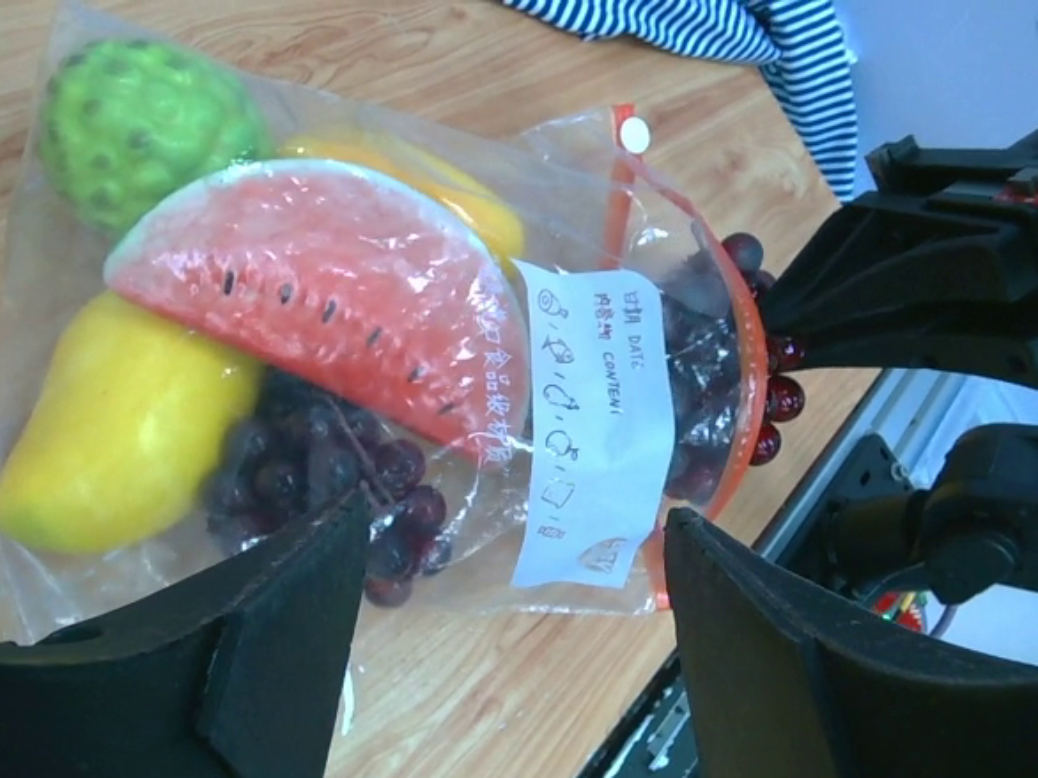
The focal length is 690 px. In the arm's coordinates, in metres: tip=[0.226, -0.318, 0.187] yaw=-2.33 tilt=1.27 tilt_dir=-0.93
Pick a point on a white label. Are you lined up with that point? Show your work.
White label: pixel (599, 367)
Spot straight below the gripper: (314, 593)
Error right in the image ≈ 0.067 m
Error up in the image ≈ 0.076 m
Image right, in the arm's axes = (cos(yaw), sin(yaw)) = (cos(-2.33), sin(-2.33)) = (-0.688, -0.725)
Image up, in the arm's axes = (-sin(yaw), cos(yaw)) = (0.725, -0.688)
Move = error right × image right + error up × image up = 0.067 × (-0.688, -0.725) + 0.076 × (0.725, -0.688) = (0.009, -0.101) m
Goal = tip + move = (0.226, -0.318) + (0.009, -0.101) = (0.235, -0.419) m
Length of the move = √(0.009² + (-0.101)²) = 0.101 m
Lined up (within 0.02 m)? 0.101 ≥ 0.02, so no
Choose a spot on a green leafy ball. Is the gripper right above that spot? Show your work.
Green leafy ball: pixel (142, 116)
Spot straight below the gripper: (314, 593)
Error right in the image ≈ -0.097 m
Error up in the image ≈ 0.143 m
Image right, in the arm's axes = (cos(yaw), sin(yaw)) = (cos(-2.33), sin(-2.33)) = (-0.688, -0.725)
Image up, in the arm's axes = (-sin(yaw), cos(yaw)) = (0.725, -0.688)
Move = error right × image right + error up × image up = -0.097 × (-0.688, -0.725) + 0.143 × (0.725, -0.688) = (0.170, -0.028) m
Goal = tip + move = (0.226, -0.318) + (0.170, -0.028) = (0.396, -0.346) m
Length of the move = √(0.170² + (-0.028)²) = 0.172 m
Lined up (within 0.02 m)? 0.172 ≥ 0.02, so no
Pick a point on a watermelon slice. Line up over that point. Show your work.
Watermelon slice: pixel (316, 264)
Spot straight below the gripper: (314, 593)
Error right in the image ≈ -0.034 m
Error up in the image ≈ 0.100 m
Image right, in the arm's axes = (cos(yaw), sin(yaw)) = (cos(-2.33), sin(-2.33)) = (-0.688, -0.725)
Image up, in the arm's axes = (-sin(yaw), cos(yaw)) = (0.725, -0.688)
Move = error right × image right + error up × image up = -0.034 × (-0.688, -0.725) + 0.100 × (0.725, -0.688) = (0.096, -0.044) m
Goal = tip + move = (0.226, -0.318) + (0.096, -0.044) = (0.322, -0.362) m
Length of the move = √(0.096² + (-0.044)²) = 0.106 m
Already lined up (within 0.02 m)? 0.106 ≥ 0.02, so no
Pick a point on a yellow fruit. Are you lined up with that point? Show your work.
Yellow fruit: pixel (114, 452)
Spot straight below the gripper: (314, 593)
Error right in the image ≈ -0.082 m
Error up in the image ≈ 0.031 m
Image right, in the arm's axes = (cos(yaw), sin(yaw)) = (cos(-2.33), sin(-2.33)) = (-0.688, -0.725)
Image up, in the arm's axes = (-sin(yaw), cos(yaw)) = (0.725, -0.688)
Move = error right × image right + error up × image up = -0.082 × (-0.688, -0.725) + 0.031 × (0.725, -0.688) = (0.079, 0.038) m
Goal = tip + move = (0.226, -0.318) + (0.079, 0.038) = (0.305, -0.280) m
Length of the move = √(0.079² + 0.038²) = 0.088 m
Lined up (within 0.02 m)? 0.088 ≥ 0.02, so no
